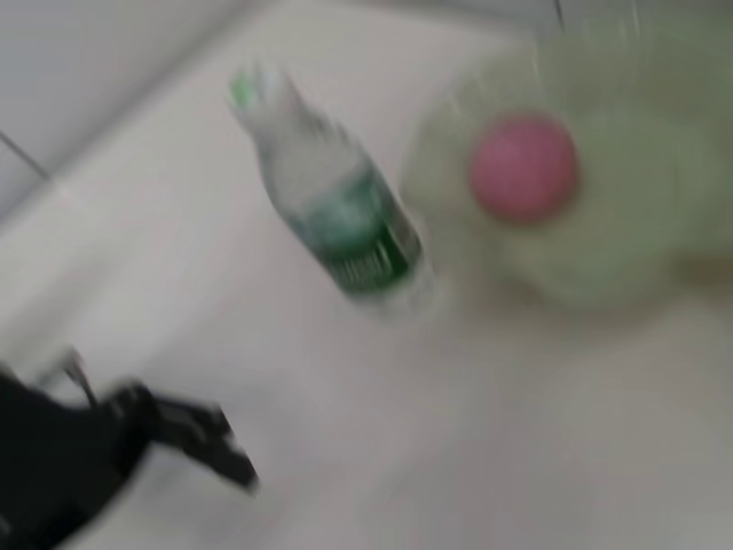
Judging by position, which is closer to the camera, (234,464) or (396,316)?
(234,464)

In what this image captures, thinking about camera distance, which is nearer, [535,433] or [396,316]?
[535,433]

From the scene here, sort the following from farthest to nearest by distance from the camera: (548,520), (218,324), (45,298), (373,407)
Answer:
1. (45,298)
2. (218,324)
3. (373,407)
4. (548,520)

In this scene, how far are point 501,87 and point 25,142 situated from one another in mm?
502

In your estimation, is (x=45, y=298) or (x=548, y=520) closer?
(x=548, y=520)

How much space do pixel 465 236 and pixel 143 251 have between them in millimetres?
296

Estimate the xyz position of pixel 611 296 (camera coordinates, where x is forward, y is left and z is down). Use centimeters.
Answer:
(37.0, -12.6, 1.0)

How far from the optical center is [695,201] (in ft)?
1.23

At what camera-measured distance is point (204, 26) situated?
2.539 ft

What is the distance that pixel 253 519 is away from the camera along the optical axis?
1.271ft

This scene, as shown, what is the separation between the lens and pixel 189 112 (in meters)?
0.68

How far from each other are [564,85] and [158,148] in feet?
1.26

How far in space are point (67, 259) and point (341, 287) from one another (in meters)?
0.31

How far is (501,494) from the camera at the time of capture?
0.34 metres

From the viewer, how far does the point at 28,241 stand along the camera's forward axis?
0.65 metres

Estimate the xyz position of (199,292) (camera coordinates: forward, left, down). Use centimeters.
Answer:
(51.4, 12.9, 1.2)

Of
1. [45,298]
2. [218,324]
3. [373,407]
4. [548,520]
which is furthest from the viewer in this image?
[45,298]

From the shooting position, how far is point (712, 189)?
14.84 inches

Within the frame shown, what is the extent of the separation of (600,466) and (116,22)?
25.00 inches

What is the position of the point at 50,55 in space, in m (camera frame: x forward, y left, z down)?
(0.685, 0.316, -0.216)

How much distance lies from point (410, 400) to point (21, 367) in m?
0.34

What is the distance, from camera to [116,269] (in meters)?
0.57

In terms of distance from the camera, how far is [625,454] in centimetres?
32.8
